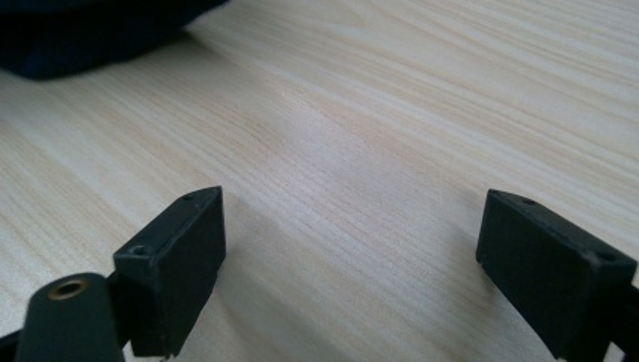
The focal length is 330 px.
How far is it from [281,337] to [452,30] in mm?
151

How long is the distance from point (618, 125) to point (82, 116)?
212mm

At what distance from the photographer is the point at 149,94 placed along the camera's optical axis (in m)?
0.135

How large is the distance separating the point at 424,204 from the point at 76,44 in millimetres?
156

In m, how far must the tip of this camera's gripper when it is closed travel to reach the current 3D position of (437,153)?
0.040

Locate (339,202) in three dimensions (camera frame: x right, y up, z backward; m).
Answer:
(0.007, -0.007, -0.111)

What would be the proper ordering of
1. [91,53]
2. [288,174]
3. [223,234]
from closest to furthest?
[223,234]
[288,174]
[91,53]

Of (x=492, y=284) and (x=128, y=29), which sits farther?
(x=128, y=29)

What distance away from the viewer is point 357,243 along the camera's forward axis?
104mm

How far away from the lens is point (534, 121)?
128 mm

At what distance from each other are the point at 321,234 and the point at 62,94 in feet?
0.407

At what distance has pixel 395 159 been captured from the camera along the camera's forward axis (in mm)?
120

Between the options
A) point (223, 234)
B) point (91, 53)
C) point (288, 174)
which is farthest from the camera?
point (91, 53)

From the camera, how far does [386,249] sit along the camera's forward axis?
103mm

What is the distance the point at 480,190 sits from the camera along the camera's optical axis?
11.4cm

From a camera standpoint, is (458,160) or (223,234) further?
(458,160)

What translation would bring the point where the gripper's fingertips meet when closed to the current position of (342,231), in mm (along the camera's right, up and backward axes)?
(-1, -10, 6)

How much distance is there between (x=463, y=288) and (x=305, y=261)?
1.90 inches

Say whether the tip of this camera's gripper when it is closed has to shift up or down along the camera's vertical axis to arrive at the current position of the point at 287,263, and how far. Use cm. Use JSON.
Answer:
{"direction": "down", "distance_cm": 1.9}

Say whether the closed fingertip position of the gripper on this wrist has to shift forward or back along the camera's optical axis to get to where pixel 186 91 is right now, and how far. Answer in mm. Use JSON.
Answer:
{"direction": "forward", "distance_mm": 24}

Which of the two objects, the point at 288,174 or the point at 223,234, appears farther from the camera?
the point at 288,174

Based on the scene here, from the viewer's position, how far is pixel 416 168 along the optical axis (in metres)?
0.118

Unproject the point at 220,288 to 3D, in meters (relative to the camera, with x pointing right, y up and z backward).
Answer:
(-0.029, -0.032, -0.098)

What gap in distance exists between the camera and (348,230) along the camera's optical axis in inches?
4.20

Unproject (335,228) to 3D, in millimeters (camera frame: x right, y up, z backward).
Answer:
(5, -16, -107)

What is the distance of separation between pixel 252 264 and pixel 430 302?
0.054 metres

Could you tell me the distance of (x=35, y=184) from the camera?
0.377 feet
